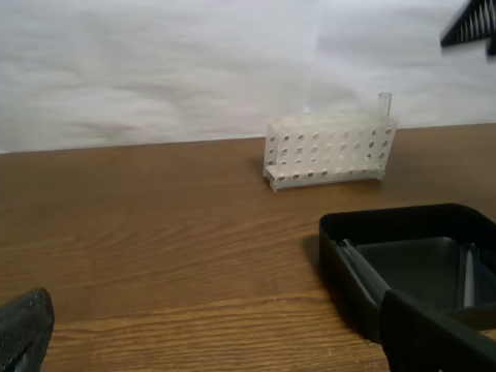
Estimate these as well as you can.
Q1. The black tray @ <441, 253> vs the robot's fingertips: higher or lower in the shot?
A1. Higher.

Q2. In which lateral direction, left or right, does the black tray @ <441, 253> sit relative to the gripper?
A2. Right.

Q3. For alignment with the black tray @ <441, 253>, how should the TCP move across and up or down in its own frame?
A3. 23.6 centimeters right, 15.4 centimeters down.

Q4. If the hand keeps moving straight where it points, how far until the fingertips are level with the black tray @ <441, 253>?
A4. 23.8 centimeters.

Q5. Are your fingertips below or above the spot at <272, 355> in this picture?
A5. Above.

